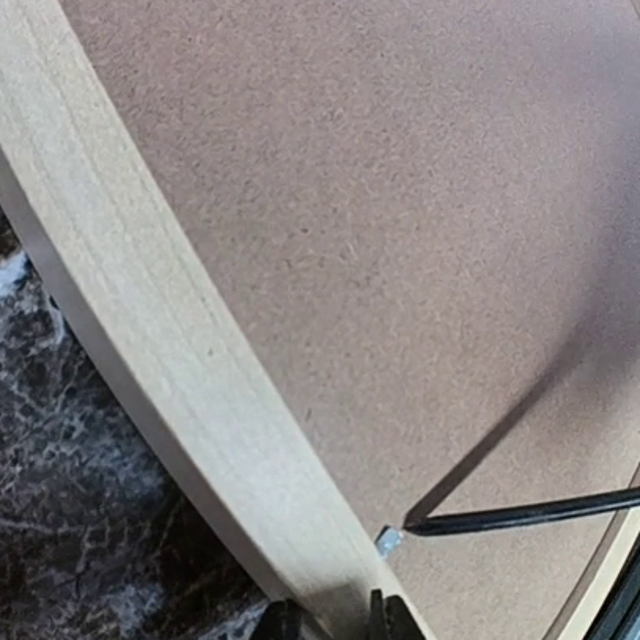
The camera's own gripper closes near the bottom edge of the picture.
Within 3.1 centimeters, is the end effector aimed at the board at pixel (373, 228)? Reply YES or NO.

NO

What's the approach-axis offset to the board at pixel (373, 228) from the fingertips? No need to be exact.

About 2 inches.

